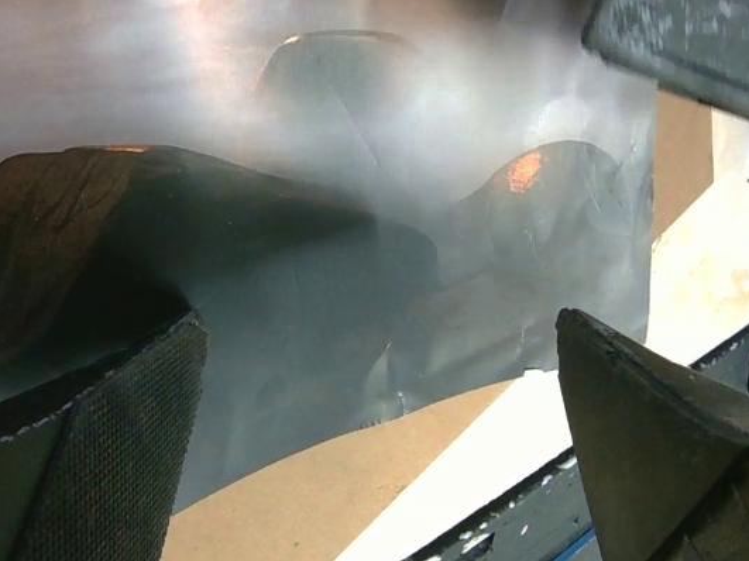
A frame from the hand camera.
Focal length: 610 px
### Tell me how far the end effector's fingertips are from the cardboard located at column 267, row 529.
8.8 cm

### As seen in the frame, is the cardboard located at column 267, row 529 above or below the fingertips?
below

